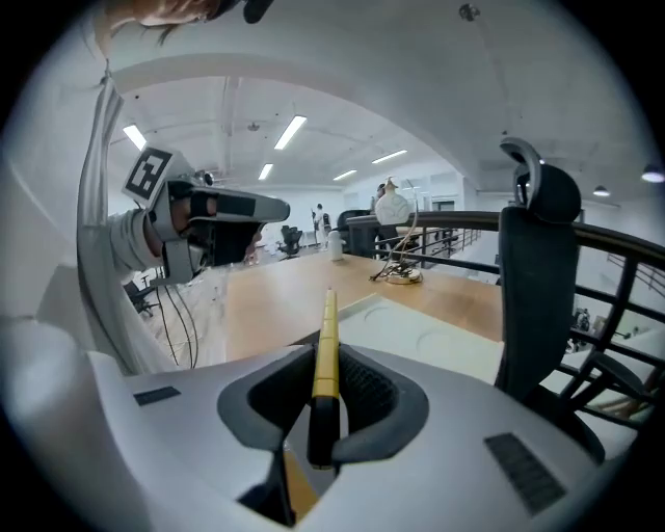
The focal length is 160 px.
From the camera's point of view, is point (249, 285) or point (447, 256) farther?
point (447, 256)

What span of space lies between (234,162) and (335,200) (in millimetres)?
3526

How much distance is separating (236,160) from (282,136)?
233.6cm

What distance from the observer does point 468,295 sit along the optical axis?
0.40 metres

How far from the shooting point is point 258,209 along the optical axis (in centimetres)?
14.5

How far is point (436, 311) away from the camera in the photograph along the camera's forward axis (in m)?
0.36

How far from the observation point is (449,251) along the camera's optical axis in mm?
2639

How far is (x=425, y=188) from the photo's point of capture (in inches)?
160.20

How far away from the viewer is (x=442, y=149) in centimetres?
191.6

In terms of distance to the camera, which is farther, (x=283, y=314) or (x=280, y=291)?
(x=280, y=291)

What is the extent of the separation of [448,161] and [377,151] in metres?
2.53

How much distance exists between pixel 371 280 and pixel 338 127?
4199mm

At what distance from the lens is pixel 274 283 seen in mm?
691

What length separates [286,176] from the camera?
5.20m

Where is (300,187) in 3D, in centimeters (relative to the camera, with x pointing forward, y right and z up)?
(540.5, -111.7, 298.6)

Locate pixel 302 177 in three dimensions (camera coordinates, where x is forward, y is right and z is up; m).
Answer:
(5.285, -1.034, 3.356)

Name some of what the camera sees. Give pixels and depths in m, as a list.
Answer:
- box [437,338]: 0.189 m
- knife [326,342]: 0.103 m

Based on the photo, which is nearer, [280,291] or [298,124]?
[280,291]
